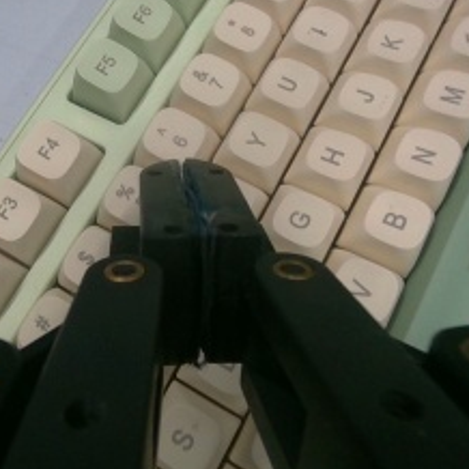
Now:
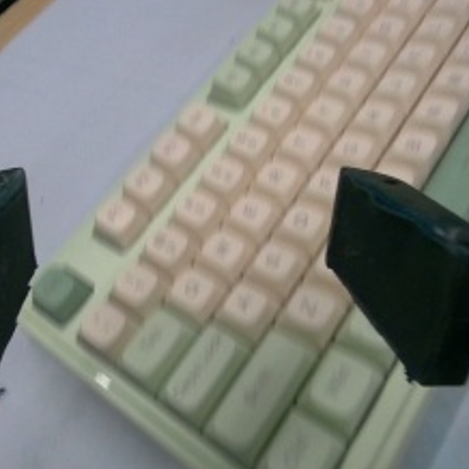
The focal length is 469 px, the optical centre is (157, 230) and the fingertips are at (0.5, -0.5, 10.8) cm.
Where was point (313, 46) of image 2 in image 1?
[236, 10]
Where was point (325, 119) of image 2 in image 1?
[256, 158]
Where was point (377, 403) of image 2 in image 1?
out of view
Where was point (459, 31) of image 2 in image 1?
[450, 0]
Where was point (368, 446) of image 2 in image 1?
out of view
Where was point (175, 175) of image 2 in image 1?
[19, 256]
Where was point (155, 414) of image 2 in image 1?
out of view
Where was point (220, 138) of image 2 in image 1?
[89, 184]
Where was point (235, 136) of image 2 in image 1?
[114, 188]
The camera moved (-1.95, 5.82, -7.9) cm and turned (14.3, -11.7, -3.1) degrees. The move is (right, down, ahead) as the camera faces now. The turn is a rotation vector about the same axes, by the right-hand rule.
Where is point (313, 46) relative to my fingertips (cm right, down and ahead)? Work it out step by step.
Match in image 1: (236, 10)
Lens distortion: small
Corrected for the turn = (236, 10) rotated by (-14.3, 11.7, 3.1) degrees = (338, 139)
Disparity in y = 139 − 46 = 93 px
Pixels from centre = 139 − 230 = -91 px
Depth = (focal length × move down − pixels from centre × move ahead) / disparity = (469 × 5.82 − (-91) × (-7.9)) / 93 = (2729.58 − 718.9) / 93 = 2010.68 / 93 = 21.6 cm
Right of the camera = (x − centre x) × depth / focal length = (313 − 157) × 21.6 / 469 = 7.2 cm
Down from the camera = (y − centre y) × depth / focal length = (46 − 230) × 21.6 / 469 = -8.5 cm
From the fingertips = (right, down, depth) − fingertips = (7.2, -8.5, 21.6) − (0.5, -0.5, 10.8) = (6.7, -8.0, 10.8) cm
If I closed now, would that point be between the fingertips? no
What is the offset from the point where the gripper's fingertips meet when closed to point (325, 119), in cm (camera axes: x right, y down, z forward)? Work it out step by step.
Match in image 1: (256, 158)
Lens distortion: small
Corrected for the turn = (256, 158) rotated by (-14.3, 11.7, 3.1) degrees = (362, 284)
Disparity in y = 284 − 119 = 165 px
Pixels from centre = 284 − 230 = 54 px
Depth = (focal length × move down − pixels from centre × move ahead) / disparity = (469 × 5.82 − 54 × (-7.9)) / 165 = (2729.58 − (-426.6)) / 165 = 3156.18 / 165 = 19.1 cm
Right of the camera = (x − centre x) × depth / focal length = (325 − 157) × 19.1 / 469 = 6.8 cm
Down from the camera = (y − centre y) × depth / focal length = (119 − 230) × 19.1 / 469 = -4.5 cm
From the fingertips = (right, down, depth) − fingertips = (6.8, -4.5, 19.1) − (0.5, -0.5, 10.8) = (6.3, -4.0, 8.3) cm
If I closed now, would that point be between the fingertips? no
